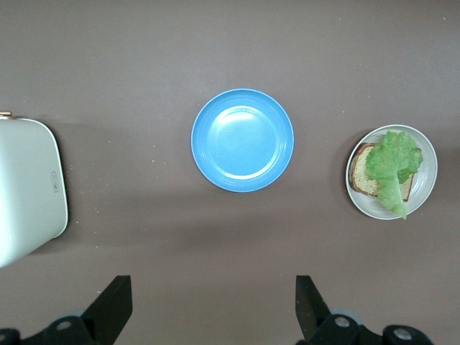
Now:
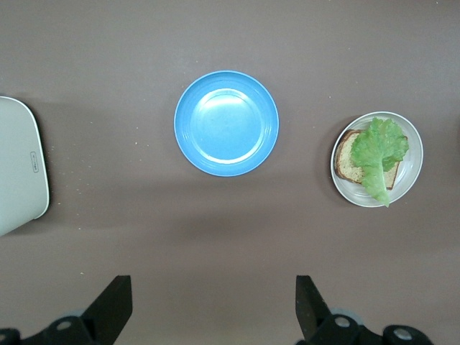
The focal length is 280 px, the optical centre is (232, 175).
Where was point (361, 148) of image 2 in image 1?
[376, 161]
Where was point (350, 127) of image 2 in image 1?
[364, 141]
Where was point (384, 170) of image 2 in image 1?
[400, 182]
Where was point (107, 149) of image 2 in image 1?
[125, 167]
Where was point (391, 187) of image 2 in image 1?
[406, 199]
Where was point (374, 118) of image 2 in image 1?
[388, 131]
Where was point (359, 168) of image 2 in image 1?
[374, 181]
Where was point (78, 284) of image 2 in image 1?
hidden
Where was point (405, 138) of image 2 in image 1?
[419, 150]
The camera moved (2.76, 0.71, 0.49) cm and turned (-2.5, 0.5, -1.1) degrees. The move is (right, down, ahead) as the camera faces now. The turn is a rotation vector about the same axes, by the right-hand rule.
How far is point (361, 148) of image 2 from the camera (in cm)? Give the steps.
Same point in image 1: (376, 161)
Lens distortion: small
Corrected for the turn = (376, 161) rotated by (2.5, -0.5, 1.1) degrees = (374, 152)
Parallax in x = 374 - 361 = 13 px
Pixels from centre = 374 - 232 = 142 px
Depth = (focal length * move right - pixels from centre * move ahead) / parallax = (280 * 2.76 - 142 * 0.49) / 13 = (772.8 - 69.58) / 13 = 703.22 / 13 = 54.1 cm
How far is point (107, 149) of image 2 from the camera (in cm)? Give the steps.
Same point in image 1: (125, 167)
Lens distortion: small
Corrected for the turn = (125, 167) rotated by (2.5, -0.5, 1.1) degrees = (122, 153)
Parallax in x = 122 - 107 = 15 px
Pixels from centre = 122 - 232 = -110 px
Depth = (focal length * move right - pixels from centre * move ahead) / parallax = (280 * 2.76 - (-110) * 0.49) / 15 = (772.8 - (-53.9)) / 15 = 826.7 / 15 = 55.1 cm
